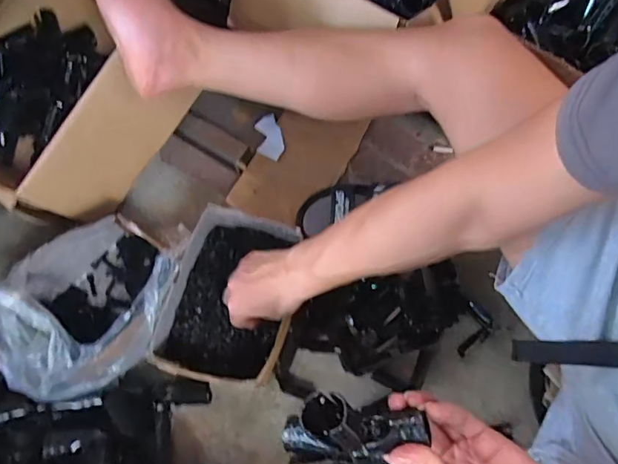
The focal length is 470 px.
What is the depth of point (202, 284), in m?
0.584
